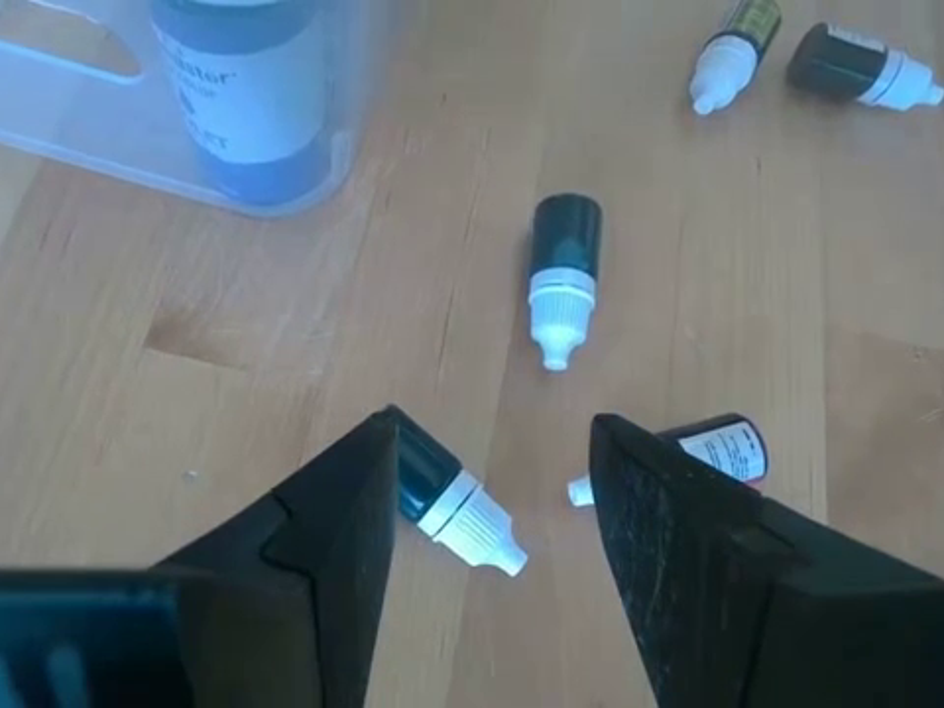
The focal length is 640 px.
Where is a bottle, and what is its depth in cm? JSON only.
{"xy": [846, 67], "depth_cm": 21.0}
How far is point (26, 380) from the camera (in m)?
0.158
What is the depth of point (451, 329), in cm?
17.5
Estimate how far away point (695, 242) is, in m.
0.195
